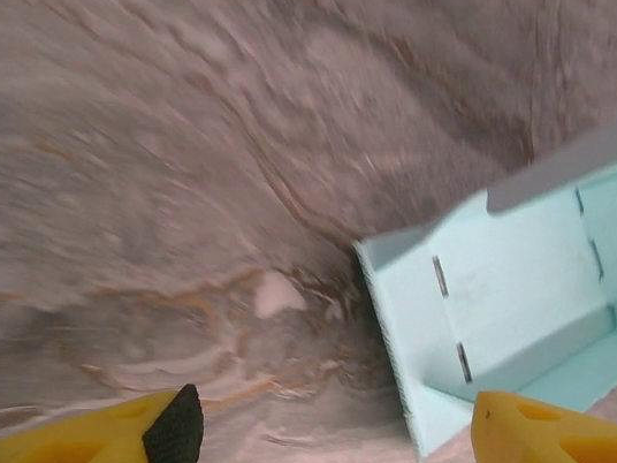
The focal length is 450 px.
Say the depth of the spot at pixel (424,236).
approx. 22.6 centimetres

Determine whether the spot at pixel (17,414) or the spot at pixel (124,238) is closer to the camera.
the spot at pixel (17,414)

Need depth of the spot at pixel (222,45) from the camera.
approx. 19.4 centimetres

How far away does the spot at pixel (24,306) sit from the point where this was shot?
approx. 14.2 centimetres

